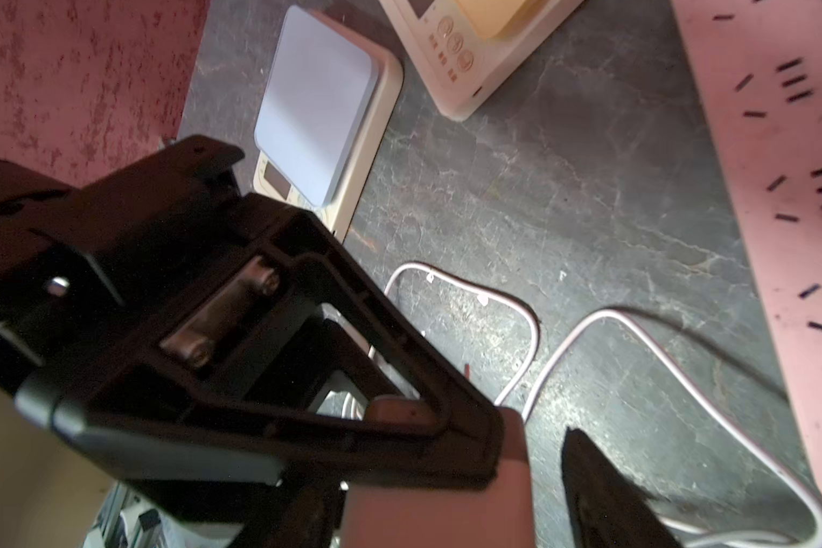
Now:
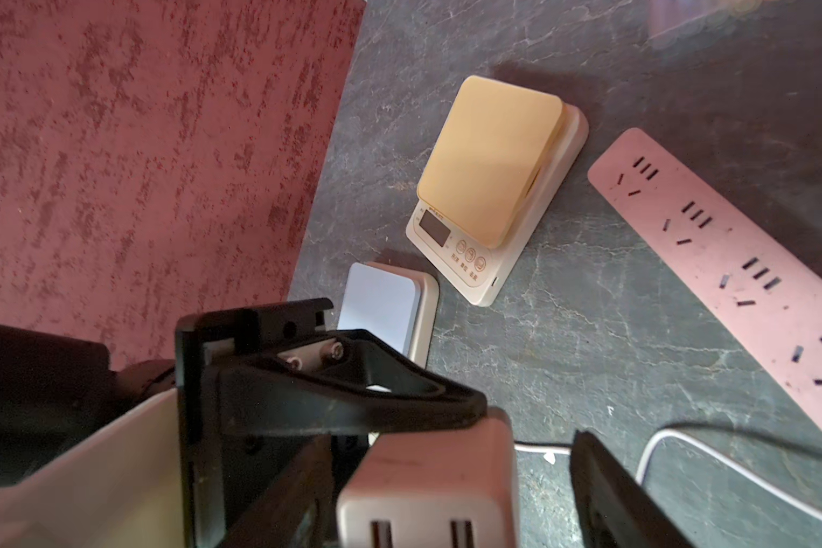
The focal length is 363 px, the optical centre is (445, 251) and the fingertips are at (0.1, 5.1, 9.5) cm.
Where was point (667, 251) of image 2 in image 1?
[724, 121]
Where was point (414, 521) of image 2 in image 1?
out of view
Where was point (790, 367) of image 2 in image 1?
[792, 301]
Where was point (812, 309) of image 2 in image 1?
out of view
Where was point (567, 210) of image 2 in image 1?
[607, 16]
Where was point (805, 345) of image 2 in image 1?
out of view
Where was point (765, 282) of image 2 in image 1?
out of view
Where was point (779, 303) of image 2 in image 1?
out of view
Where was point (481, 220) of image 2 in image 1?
out of view
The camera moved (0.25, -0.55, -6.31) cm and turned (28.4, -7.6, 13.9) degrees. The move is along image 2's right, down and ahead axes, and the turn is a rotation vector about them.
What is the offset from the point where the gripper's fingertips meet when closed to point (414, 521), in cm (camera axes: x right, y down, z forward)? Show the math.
In image 1: out of view, so can't triangulate
Estimated depth ≈ 7.8 cm
Right of the camera ≈ -0.7 cm
Down from the camera ≈ 5.4 cm
From the fingertips = (right, down, depth) - fingertips = (-0.7, 5.4, 7.8) - (0.1, 5.1, 9.5) = (-0.8, 0.3, -1.7) cm
Between the fingers? yes
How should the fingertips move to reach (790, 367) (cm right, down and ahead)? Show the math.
In image 1: (792, 301)
Lens distortion: small
Corrected for the turn = (792, 301) rotated by (-28.4, 7.6, -13.9) degrees = (1000, 408)
Shift in x = 1000 - 790 = 210 px
Pixels from centre = 1000 - 445 = 555 px
Depth = (focal length * move right - pixels from centre * move ahead) / shift = (363 * 0.25 - 555 * (-6.31)) / 210 = (90.75 - (-3502.05)) / 210 = 3592.8 / 210 = 17.1 cm
Right of the camera ≈ 16.3 cm
Down from the camera ≈ 5.1 cm
From the fingertips = (right, down, depth) - fingertips = (16.3, 5.1, 17.1) - (0.1, 5.1, 9.5) = (16.2, 0.0, 7.6) cm
Between the fingers? no
